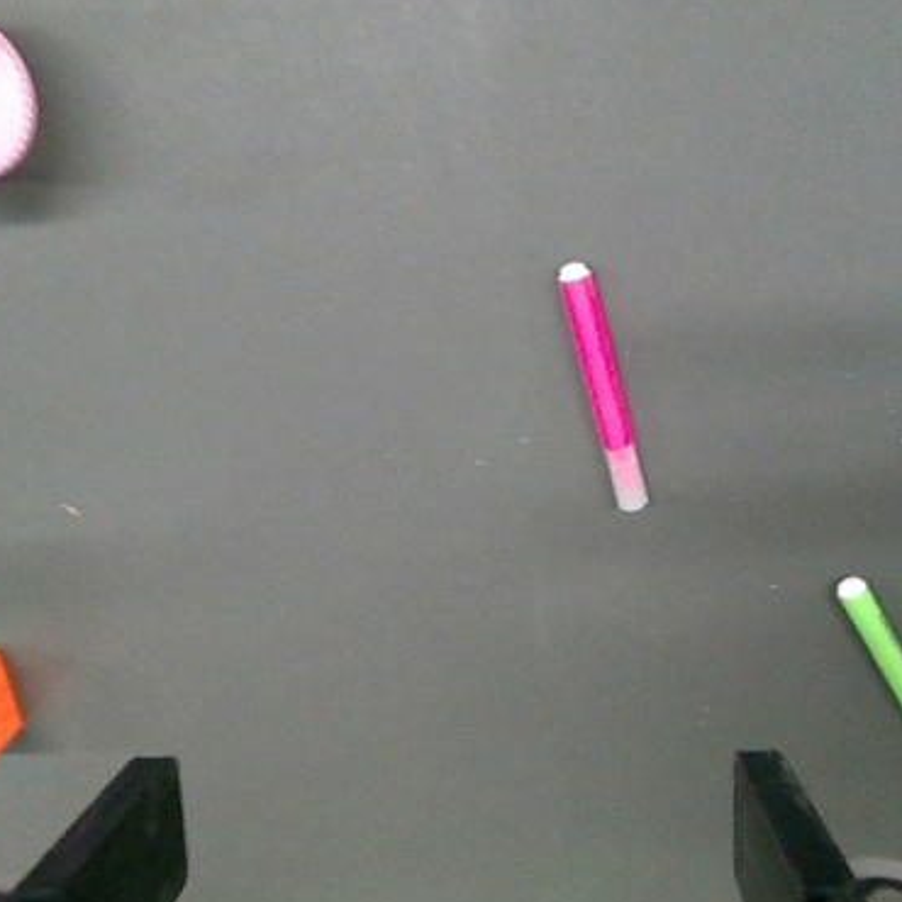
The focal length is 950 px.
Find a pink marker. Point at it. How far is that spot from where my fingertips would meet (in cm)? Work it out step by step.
Where the fingertips would meet: pixel (462, 816), depth ~ 16.4 cm
Pink marker: pixel (588, 315), depth ~ 46.6 cm
Ahead = object depth - fingertip depth = 46.6 - 16.4 = 30.2 cm
Right of the fingertips ~ 4.3 cm
Down from the fingertips ~ -13.3 cm
Straight-line distance = sqrt(ahead**2 + right**2 + down**2) = sqrt(30.2**2 + 4.3**2 + (-13.3)**2) = 33.3 cm
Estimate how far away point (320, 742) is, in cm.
58.2
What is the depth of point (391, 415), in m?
0.504
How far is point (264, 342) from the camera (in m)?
0.495
